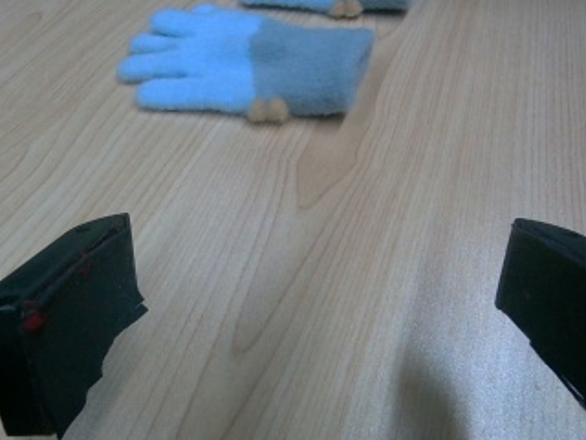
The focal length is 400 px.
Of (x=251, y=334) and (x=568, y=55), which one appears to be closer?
(x=251, y=334)

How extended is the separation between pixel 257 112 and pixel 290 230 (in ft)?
0.205

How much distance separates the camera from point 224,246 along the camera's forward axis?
0.459 feet

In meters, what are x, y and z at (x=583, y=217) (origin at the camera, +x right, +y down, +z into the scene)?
(0.103, -0.001, 0.144)

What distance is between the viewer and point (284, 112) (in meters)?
0.176

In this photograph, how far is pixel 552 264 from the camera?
0.074 m

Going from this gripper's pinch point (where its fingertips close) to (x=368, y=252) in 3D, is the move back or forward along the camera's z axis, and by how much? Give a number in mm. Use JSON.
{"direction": "forward", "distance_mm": 24}

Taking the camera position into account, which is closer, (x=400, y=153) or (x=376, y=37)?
(x=400, y=153)

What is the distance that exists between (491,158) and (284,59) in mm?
101

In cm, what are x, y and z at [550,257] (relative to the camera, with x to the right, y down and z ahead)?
(4.8, 0.7, 7.5)

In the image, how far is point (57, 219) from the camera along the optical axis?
15.0cm

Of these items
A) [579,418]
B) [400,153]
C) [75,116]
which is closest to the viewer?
[579,418]

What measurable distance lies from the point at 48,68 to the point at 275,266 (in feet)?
0.591

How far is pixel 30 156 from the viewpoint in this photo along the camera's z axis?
0.561 ft

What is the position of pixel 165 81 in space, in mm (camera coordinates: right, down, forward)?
(-61, -67, 188)

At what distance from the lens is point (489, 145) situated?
16.7 centimetres

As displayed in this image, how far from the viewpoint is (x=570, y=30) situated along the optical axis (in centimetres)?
21.9

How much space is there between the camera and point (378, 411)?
0.107m

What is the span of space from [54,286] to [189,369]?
62 millimetres

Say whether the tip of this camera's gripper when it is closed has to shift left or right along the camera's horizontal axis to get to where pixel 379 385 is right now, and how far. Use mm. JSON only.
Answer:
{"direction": "right", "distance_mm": 18}

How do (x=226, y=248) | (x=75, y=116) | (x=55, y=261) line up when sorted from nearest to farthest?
(x=55, y=261)
(x=226, y=248)
(x=75, y=116)

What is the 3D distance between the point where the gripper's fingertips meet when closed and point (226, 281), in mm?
37

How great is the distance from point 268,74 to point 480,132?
0.317 ft

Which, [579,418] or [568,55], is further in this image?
[568,55]

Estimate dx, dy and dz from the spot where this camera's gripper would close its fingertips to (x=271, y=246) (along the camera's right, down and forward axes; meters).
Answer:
(-0.014, 0.003, 0.027)

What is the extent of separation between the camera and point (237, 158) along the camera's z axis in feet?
0.546
